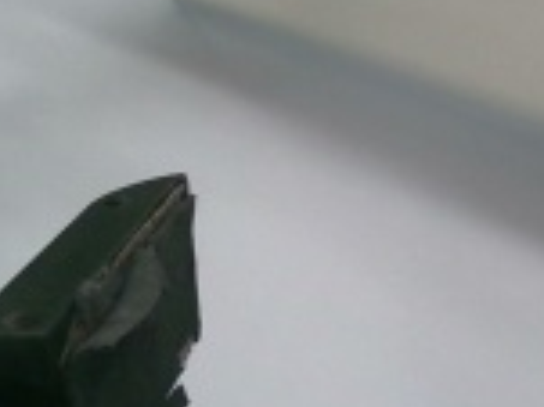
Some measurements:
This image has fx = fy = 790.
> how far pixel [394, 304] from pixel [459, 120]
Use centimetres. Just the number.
9.4
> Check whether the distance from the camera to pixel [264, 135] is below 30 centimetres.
No
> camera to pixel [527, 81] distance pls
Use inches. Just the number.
12.3
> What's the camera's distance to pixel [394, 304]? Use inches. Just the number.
11.3
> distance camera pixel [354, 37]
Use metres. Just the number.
0.372
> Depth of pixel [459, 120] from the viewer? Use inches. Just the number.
13.2
